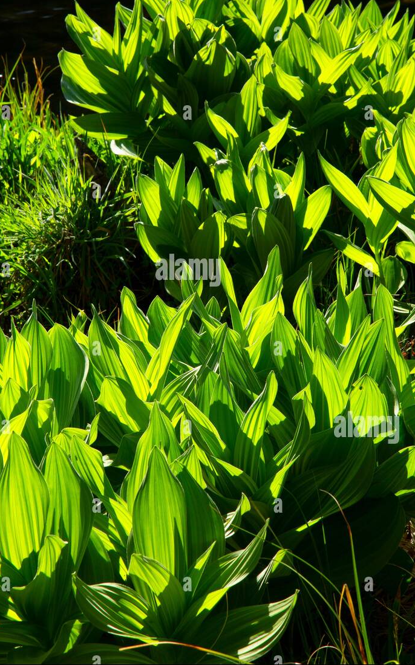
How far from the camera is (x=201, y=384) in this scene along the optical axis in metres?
1.82

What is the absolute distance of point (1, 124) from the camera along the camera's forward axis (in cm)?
432

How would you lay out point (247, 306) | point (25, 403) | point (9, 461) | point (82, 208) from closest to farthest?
1. point (9, 461)
2. point (25, 403)
3. point (247, 306)
4. point (82, 208)

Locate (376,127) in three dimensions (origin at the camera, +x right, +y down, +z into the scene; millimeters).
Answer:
(657, -798, 3152)

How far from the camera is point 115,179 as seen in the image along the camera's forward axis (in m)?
3.70

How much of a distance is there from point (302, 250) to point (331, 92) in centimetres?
95

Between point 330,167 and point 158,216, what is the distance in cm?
65

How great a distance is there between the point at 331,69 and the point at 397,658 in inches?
93.5

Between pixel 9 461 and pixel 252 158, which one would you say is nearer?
pixel 9 461

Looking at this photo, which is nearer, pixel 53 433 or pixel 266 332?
pixel 53 433

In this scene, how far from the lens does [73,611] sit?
5.18ft

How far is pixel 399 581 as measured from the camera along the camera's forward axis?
194 cm

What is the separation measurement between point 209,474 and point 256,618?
316 mm

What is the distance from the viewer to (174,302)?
3.38 meters

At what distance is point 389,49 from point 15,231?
1.79 metres

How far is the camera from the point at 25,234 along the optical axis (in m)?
3.44

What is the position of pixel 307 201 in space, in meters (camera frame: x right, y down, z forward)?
(0.35, -0.46, 2.84)

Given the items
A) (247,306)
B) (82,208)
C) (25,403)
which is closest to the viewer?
(25,403)

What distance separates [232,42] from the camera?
3582 mm

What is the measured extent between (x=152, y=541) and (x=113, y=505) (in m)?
0.15

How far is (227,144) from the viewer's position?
125 inches

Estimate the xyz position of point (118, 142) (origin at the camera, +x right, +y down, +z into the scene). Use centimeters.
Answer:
(-40, -86, 365)
